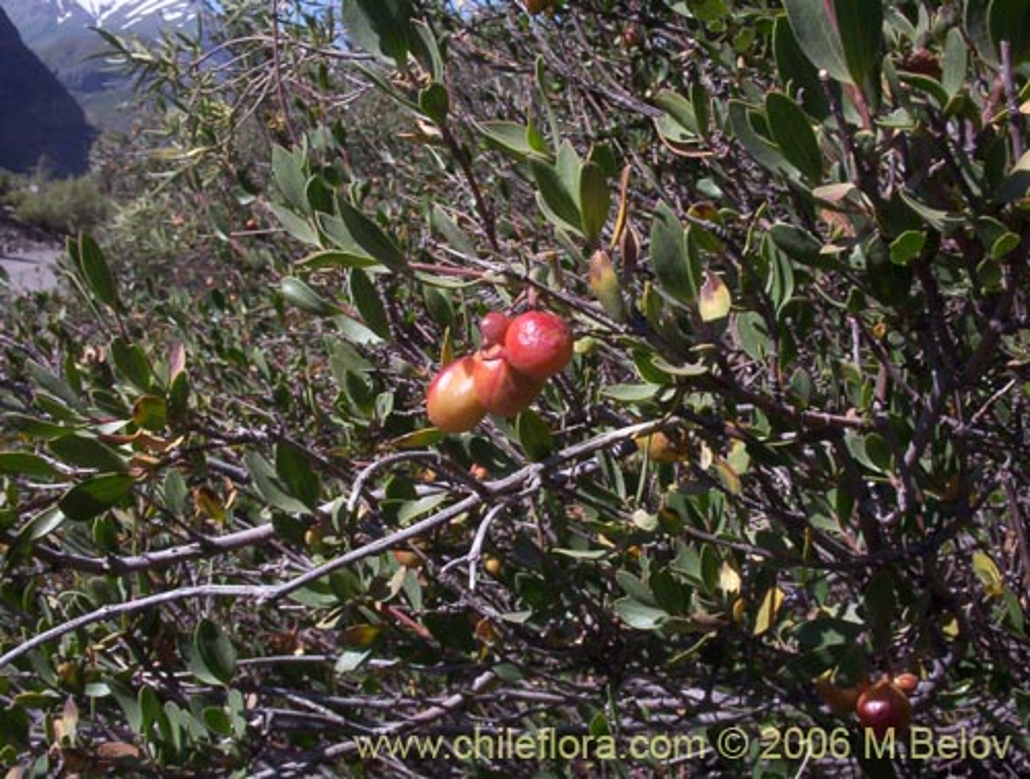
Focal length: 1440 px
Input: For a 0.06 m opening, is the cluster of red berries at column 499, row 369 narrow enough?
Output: Yes.
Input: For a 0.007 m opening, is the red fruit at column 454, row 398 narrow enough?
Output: No.
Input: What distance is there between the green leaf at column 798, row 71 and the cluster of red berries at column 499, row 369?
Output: 0.110 m.
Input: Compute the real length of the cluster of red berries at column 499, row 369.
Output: 0.043 m.
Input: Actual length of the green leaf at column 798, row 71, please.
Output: 0.029 m.
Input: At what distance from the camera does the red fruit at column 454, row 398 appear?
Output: 0.378 m.
